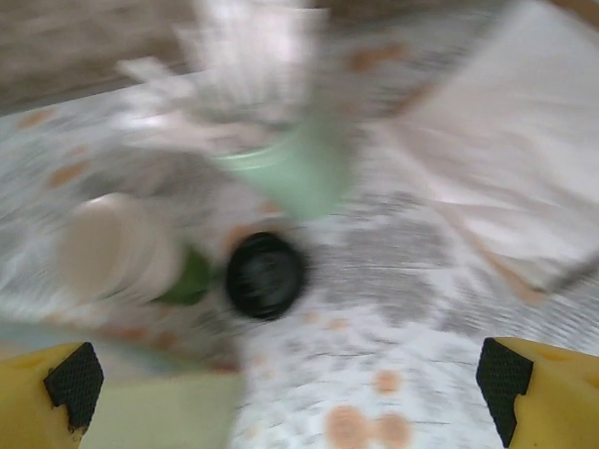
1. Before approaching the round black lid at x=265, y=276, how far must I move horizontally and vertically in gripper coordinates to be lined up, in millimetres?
Move 20mm to the left and 160mm down.
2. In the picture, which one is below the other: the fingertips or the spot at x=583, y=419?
The spot at x=583, y=419 appears below the fingertips in the picture.
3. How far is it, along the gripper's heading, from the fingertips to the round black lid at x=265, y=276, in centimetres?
26.7cm in the pointing direction.
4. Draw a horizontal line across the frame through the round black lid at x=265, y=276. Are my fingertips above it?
No.
